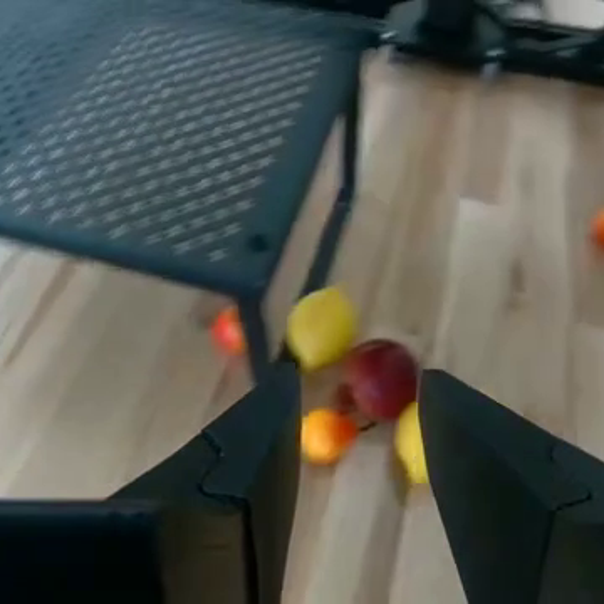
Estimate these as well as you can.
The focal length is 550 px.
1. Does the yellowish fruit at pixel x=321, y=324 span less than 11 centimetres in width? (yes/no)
Yes.
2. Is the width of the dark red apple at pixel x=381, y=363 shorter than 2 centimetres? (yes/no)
No.
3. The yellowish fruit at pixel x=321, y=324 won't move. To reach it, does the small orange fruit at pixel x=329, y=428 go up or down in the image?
Up.
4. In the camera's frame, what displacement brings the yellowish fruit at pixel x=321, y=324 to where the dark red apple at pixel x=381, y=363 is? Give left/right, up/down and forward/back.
Right by 3.5 centimetres / down by 2.2 centimetres / back by 2.0 centimetres.
